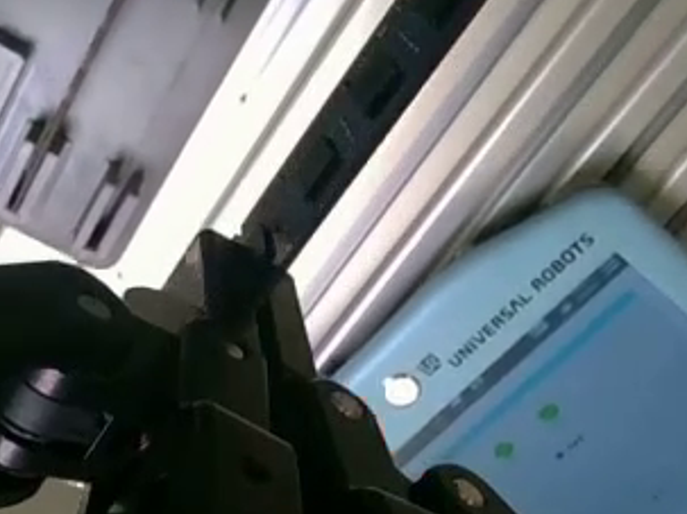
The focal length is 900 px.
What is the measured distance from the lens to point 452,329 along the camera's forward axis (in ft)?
1.312

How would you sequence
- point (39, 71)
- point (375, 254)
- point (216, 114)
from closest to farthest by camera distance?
point (39, 71) → point (216, 114) → point (375, 254)

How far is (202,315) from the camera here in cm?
12.7

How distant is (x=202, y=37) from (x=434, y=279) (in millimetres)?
141

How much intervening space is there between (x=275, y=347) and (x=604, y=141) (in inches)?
12.17

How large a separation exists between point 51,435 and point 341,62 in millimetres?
295

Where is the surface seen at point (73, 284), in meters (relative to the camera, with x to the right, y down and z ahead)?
(-0.034, 0.003, 0.110)

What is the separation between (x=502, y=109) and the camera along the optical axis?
1.297 feet

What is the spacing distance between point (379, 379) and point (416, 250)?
0.200 feet

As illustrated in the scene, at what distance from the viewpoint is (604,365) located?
0.423 m

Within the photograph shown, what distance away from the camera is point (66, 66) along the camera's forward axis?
35.2 cm

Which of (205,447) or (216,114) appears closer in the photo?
(205,447)

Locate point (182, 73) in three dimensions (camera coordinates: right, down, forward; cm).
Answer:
(-6.5, -7.4, 36.1)

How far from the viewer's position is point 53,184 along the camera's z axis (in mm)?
369

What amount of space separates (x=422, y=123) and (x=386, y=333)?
0.301 ft

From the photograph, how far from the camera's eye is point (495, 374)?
417mm

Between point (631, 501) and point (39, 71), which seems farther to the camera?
point (631, 501)

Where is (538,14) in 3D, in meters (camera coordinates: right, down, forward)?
(0.076, -0.096, 0.381)

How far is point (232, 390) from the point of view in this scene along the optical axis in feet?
0.350

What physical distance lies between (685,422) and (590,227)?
0.120 m

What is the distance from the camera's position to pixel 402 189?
15.92 inches

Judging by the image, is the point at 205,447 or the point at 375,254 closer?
the point at 205,447

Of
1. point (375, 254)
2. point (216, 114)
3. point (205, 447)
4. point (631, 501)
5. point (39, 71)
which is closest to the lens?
point (205, 447)
